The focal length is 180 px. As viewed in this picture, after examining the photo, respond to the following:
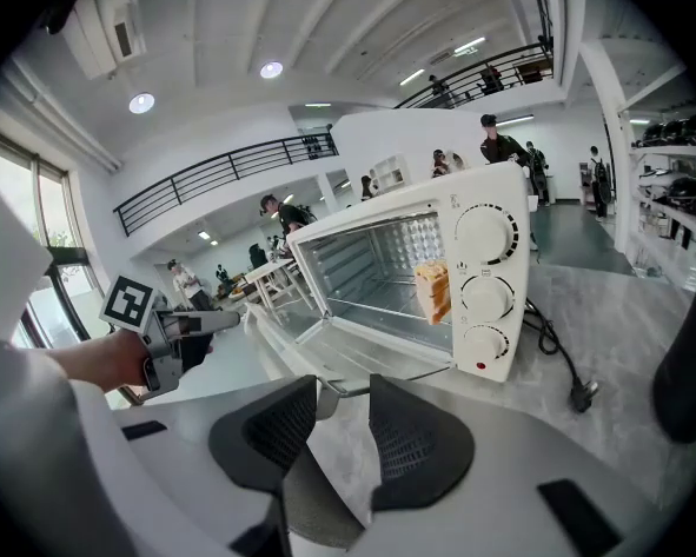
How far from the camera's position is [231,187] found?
135.42 inches

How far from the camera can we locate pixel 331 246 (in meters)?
0.45

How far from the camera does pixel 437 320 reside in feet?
0.74

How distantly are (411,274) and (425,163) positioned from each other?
3.80 metres

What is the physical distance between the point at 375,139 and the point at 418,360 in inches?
188.28

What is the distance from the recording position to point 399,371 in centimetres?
27.5

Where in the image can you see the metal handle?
(325, 395)

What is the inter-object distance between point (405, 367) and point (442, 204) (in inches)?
10.08

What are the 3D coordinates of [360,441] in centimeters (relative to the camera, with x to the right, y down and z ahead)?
(1.9, 22.4, 19.1)

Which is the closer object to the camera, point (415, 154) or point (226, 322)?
point (226, 322)

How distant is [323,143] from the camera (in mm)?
4696

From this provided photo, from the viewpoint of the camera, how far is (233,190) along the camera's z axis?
347.6 centimetres

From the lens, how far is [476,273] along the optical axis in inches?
5.82

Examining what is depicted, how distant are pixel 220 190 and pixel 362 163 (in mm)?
3495

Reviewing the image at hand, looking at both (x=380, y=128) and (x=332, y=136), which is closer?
(x=380, y=128)

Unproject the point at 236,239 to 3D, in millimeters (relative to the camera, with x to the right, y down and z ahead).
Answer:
(-4355, -1568, 6207)

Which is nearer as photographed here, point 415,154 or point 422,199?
point 422,199

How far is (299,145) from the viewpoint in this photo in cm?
428.6
